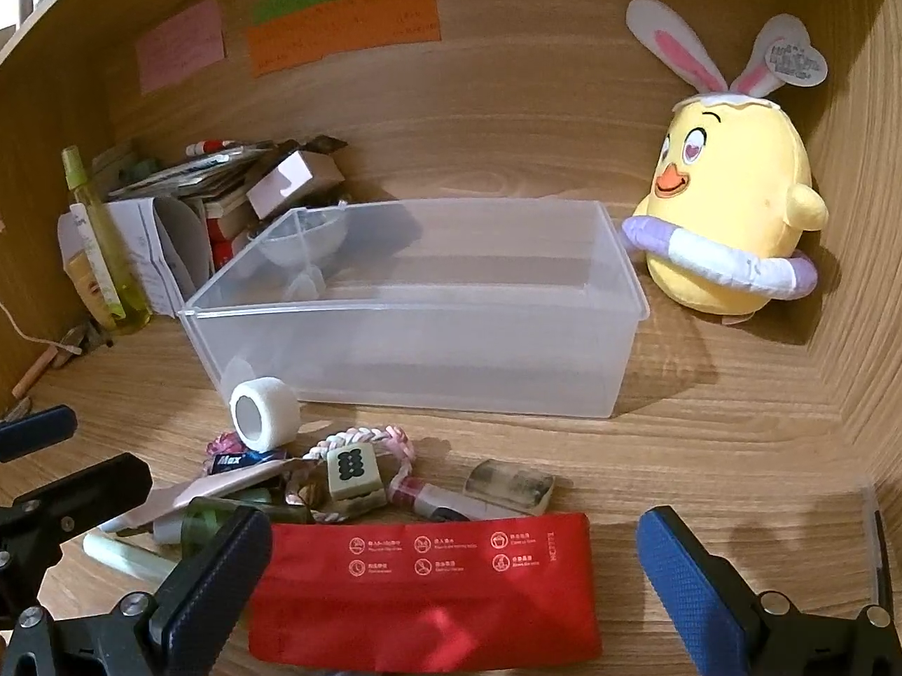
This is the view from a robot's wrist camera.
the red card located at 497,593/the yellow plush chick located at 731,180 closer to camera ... the red card
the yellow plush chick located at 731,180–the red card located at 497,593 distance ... 273 millimeters
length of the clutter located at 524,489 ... 39 millimeters
